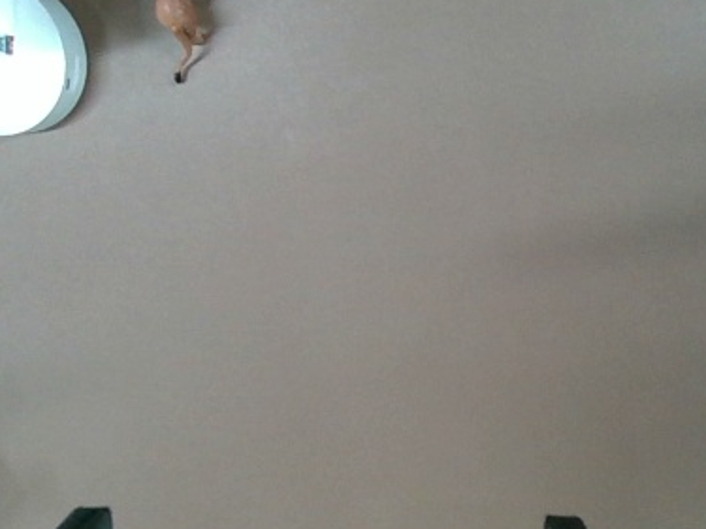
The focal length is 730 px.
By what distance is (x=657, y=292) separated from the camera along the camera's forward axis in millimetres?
584

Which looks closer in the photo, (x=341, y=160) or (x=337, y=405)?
(x=341, y=160)

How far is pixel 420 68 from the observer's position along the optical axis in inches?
22.07

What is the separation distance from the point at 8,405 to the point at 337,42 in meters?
0.44

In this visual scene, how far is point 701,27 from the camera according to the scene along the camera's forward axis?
1.745 ft

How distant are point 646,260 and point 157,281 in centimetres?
40.6

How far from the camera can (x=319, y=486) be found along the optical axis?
0.66m

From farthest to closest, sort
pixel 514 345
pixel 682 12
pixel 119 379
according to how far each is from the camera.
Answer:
pixel 119 379 → pixel 514 345 → pixel 682 12

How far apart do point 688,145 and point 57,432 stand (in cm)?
59.6

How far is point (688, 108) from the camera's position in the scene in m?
0.55

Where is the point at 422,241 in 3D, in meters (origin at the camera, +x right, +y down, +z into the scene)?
(0.057, -0.018, 0.594)

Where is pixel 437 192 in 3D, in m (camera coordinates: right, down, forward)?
(0.068, -0.057, 0.583)

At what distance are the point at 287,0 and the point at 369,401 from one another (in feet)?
1.10

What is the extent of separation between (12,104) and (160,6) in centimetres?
14.5

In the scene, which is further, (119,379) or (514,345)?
(119,379)

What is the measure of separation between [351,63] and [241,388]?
29.2 centimetres

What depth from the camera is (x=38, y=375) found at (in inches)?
26.01

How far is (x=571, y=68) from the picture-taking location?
0.55 meters

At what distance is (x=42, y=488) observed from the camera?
69.1 cm

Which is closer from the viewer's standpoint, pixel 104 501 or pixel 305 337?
pixel 305 337

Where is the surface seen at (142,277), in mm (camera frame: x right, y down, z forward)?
(-179, 12, 627)

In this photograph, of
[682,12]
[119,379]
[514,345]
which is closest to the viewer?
[682,12]

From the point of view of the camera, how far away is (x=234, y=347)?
0.63m
